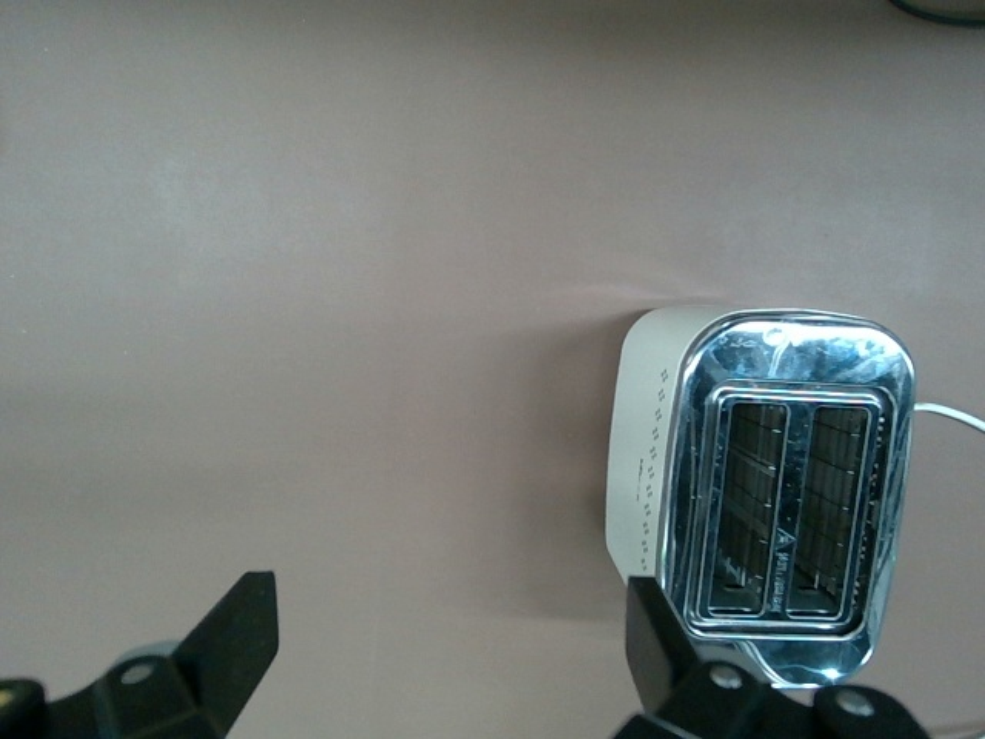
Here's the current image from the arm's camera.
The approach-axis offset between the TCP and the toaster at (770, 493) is 21.4cm.
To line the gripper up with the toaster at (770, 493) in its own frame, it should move 19.0cm to the right and 4.4cm down.
